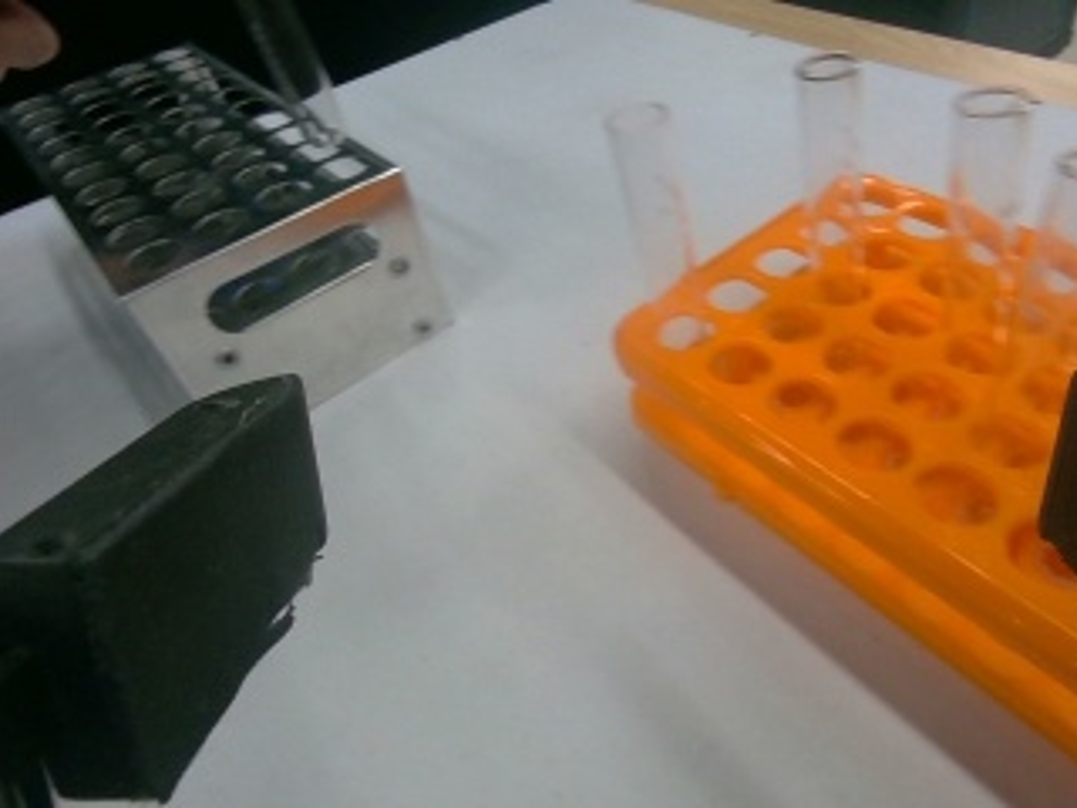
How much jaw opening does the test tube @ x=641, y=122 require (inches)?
0.5

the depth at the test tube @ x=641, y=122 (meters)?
0.175

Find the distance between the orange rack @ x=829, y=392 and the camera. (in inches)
7.6

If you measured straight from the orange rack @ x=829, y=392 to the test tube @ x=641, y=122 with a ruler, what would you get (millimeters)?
84

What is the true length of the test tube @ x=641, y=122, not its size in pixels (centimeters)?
5.0

